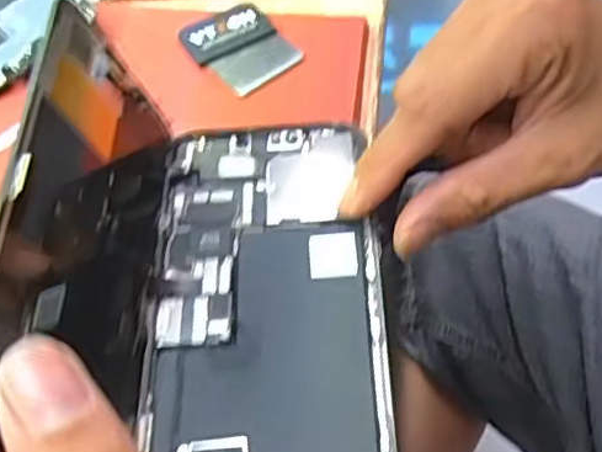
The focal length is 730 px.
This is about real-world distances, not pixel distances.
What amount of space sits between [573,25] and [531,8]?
14 millimetres

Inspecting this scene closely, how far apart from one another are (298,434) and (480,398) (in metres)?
0.334

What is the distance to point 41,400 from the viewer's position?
0.141 m

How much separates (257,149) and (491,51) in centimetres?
9.7

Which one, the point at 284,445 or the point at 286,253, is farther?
the point at 286,253

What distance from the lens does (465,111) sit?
22.9cm

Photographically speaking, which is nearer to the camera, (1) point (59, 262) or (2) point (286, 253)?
(2) point (286, 253)

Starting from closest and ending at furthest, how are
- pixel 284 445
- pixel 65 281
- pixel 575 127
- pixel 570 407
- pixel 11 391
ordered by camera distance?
pixel 11 391 < pixel 284 445 < pixel 575 127 < pixel 65 281 < pixel 570 407

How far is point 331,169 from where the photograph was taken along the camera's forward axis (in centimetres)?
31.7

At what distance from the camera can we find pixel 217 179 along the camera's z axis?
26.9cm

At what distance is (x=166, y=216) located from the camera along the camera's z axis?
0.845 ft

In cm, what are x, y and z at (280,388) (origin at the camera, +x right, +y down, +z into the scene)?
(-0.6, 5.0, 22.4)

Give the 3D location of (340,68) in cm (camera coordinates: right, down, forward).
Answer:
(1.7, -6.8, 31.0)

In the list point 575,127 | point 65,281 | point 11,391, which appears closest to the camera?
point 11,391

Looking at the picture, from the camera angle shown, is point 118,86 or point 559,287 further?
point 559,287

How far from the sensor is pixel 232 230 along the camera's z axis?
256 mm

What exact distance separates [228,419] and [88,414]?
0.082m

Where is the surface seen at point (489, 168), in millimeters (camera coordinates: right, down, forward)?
(63, -19, 242)

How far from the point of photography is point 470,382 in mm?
516

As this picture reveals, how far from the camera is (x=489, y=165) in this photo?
0.242 meters

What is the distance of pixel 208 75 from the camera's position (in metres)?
0.309

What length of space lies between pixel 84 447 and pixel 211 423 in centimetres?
8.5

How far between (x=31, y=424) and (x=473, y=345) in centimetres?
40.2
